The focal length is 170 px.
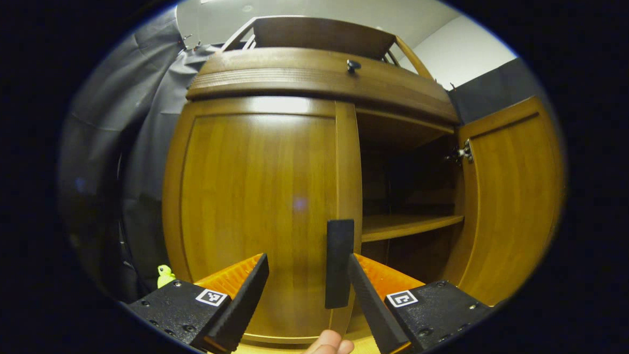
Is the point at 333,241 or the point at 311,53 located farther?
the point at 311,53

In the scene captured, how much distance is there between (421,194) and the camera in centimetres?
39.1

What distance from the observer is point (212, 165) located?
0.180 meters

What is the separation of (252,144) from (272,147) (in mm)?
26

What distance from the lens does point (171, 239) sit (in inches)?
5.87

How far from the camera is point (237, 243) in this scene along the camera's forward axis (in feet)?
0.554

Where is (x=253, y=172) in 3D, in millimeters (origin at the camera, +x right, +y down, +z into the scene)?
(-70, -5, 188)

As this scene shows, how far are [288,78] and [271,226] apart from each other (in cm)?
23.0

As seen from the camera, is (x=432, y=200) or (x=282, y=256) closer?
(x=282, y=256)

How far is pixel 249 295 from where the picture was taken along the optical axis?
0.267ft

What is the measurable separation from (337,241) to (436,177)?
33.3cm

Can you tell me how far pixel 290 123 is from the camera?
0.674 feet

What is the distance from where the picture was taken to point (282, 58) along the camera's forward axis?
8.78 inches

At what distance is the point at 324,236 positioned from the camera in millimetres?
187

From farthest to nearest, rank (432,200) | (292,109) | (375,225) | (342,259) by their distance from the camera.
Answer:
(432,200)
(375,225)
(292,109)
(342,259)

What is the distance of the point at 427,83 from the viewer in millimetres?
270

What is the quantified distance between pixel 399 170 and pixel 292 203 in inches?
17.04

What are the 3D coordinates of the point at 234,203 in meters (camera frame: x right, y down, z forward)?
(-0.090, 0.034, 0.178)

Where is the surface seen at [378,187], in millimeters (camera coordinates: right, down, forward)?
(218, 40, 553)

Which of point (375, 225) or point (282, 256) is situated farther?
point (375, 225)

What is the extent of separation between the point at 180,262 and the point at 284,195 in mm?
181

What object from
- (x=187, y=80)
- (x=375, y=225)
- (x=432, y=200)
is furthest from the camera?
(x=187, y=80)

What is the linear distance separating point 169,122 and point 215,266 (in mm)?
583
